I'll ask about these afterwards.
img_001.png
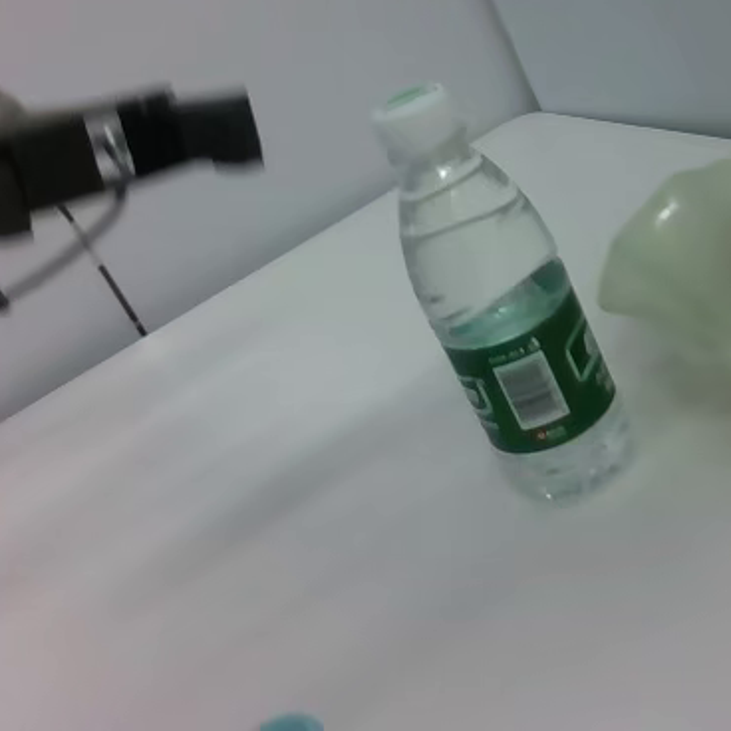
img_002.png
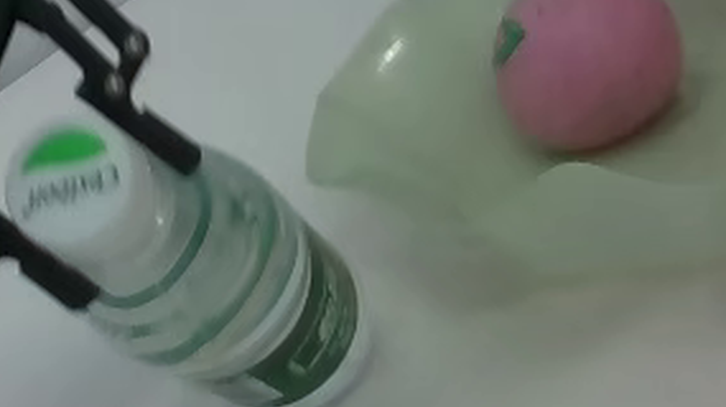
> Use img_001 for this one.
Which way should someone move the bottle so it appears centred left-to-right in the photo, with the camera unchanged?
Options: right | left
left
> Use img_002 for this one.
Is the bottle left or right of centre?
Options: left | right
left
